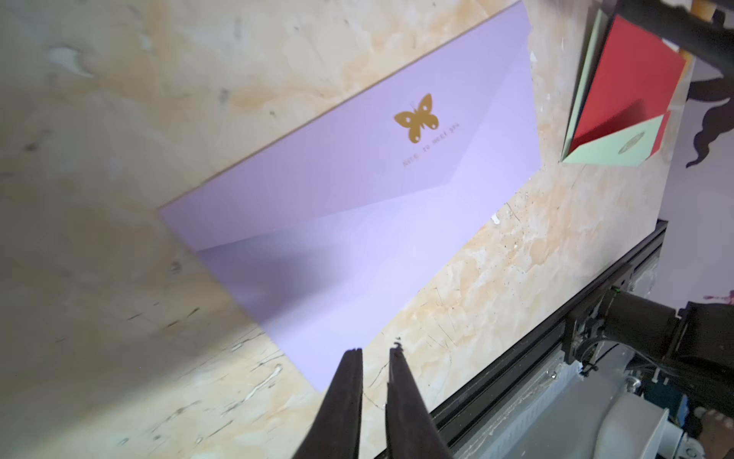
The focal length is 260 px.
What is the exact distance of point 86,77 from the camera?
7.2 centimetres

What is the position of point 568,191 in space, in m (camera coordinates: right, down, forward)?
(0.194, -0.026, 0.250)

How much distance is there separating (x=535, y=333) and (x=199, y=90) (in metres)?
0.336

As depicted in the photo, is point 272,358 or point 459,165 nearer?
point 272,358

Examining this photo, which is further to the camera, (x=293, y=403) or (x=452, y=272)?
(x=452, y=272)

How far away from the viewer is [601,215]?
0.310m

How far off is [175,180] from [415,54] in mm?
116

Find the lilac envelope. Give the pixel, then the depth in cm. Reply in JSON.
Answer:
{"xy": [358, 222], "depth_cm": 12.9}

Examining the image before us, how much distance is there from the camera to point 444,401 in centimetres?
21.0

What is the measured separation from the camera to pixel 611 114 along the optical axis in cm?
24.6

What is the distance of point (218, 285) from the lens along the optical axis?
10.0 cm

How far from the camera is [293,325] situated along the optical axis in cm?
12.1

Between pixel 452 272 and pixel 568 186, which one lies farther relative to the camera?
pixel 568 186

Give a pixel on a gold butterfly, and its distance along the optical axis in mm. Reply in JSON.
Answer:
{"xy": [416, 117], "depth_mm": 135}

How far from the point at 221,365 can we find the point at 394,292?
0.298 ft

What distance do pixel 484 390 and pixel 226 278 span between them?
244 millimetres

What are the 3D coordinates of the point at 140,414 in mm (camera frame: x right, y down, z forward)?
(-85, 67, 95)

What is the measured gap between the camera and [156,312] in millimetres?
91

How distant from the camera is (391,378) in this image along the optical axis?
0.259 ft
